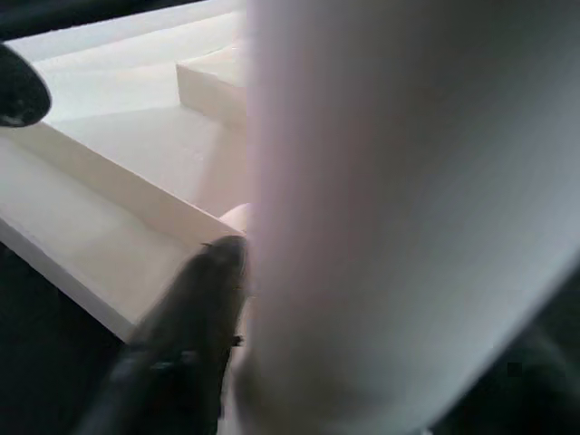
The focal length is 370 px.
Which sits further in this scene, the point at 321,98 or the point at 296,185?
the point at 296,185

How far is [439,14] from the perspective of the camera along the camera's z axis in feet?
0.228

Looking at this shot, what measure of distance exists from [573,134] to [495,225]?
2.3 cm

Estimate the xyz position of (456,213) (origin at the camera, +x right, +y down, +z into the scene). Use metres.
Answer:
(0.034, 0.000, 0.076)

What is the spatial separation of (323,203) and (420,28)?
0.041m

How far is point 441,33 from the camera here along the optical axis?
7.0 centimetres

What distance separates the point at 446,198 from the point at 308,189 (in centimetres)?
3.0

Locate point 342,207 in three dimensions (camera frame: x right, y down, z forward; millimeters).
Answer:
(12, -1, 83)

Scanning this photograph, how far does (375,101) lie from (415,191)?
21mm

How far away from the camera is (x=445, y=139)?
72mm

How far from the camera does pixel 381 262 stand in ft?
0.263

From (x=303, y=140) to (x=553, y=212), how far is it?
61mm

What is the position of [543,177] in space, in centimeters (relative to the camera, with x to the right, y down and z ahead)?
(5.2, -0.7, 7.4)

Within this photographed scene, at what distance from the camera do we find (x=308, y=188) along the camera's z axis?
0.087m

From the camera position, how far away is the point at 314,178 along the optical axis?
0.281ft

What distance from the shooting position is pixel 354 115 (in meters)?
0.081

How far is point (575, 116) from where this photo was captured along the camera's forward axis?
7.2 centimetres

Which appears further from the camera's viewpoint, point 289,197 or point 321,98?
point 289,197

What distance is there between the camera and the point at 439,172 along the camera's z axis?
0.074 meters
